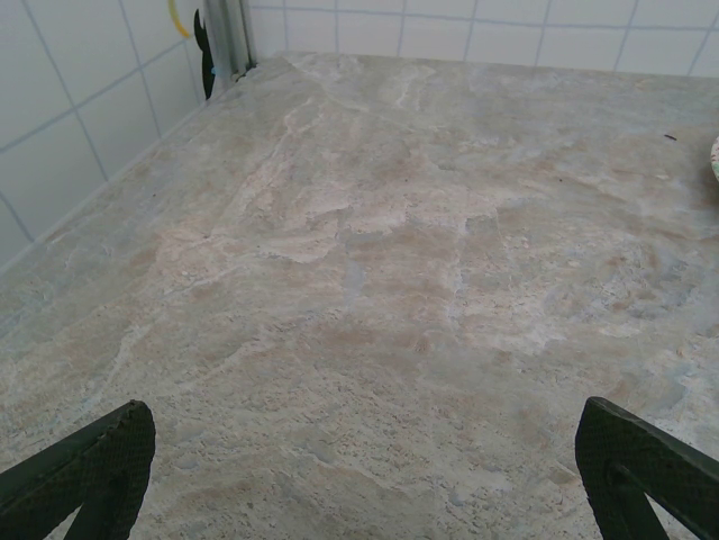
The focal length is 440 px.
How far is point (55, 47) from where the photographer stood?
11.60 inches

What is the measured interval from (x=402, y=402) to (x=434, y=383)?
0.015 m

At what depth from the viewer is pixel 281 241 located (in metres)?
0.241

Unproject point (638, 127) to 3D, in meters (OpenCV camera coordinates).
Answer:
(0.218, -0.112, 0.339)

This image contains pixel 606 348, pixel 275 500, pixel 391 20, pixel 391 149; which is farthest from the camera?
pixel 391 20

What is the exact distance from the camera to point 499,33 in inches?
17.83

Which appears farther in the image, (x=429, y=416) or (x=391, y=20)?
(x=391, y=20)

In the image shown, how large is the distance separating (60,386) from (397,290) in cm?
14.7

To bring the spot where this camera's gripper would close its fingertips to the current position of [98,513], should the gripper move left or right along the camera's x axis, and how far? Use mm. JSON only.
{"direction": "left", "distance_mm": 50}

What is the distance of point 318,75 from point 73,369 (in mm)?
353

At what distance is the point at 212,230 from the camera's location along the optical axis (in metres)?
0.249

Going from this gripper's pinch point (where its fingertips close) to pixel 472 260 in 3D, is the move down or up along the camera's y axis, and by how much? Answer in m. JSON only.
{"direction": "up", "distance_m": 0.039}

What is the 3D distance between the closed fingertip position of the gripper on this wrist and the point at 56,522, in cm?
5.6

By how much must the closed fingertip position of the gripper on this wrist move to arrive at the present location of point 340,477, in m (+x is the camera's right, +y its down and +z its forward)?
(-0.007, 0.036, 0.051)

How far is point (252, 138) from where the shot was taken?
1.095 feet

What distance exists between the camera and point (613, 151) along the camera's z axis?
0.312 metres

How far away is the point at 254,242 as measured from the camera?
0.240 m

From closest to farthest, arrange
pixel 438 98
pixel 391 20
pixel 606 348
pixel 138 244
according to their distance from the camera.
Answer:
pixel 606 348 < pixel 138 244 < pixel 438 98 < pixel 391 20

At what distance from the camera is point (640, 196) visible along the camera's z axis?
0.269 m

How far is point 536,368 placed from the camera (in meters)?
0.178

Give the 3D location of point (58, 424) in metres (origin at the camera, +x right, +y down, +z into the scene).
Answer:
(-0.111, 0.057, 0.162)

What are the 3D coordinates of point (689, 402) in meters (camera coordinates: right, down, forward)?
(0.126, 0.049, 0.166)

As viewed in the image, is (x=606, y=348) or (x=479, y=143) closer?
(x=606, y=348)

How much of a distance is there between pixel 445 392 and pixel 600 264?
0.379 feet

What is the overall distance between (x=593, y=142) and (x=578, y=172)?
0.052 meters

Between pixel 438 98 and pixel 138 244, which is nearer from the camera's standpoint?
pixel 138 244

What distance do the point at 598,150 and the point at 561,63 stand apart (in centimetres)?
20.0
